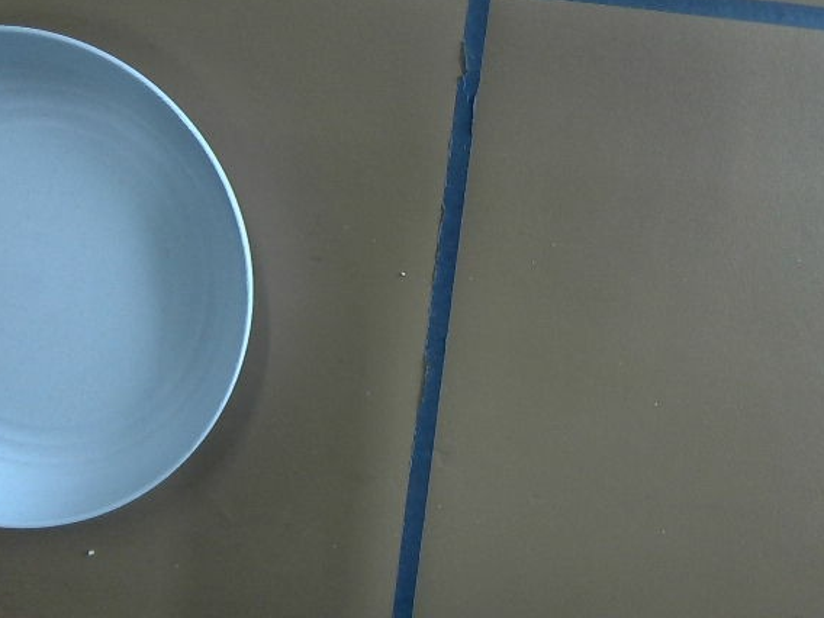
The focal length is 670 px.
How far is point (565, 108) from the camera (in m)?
0.313
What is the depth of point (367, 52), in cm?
31.3
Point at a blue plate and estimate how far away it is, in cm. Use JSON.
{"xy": [124, 285], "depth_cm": 32.1}
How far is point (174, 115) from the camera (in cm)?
29.7
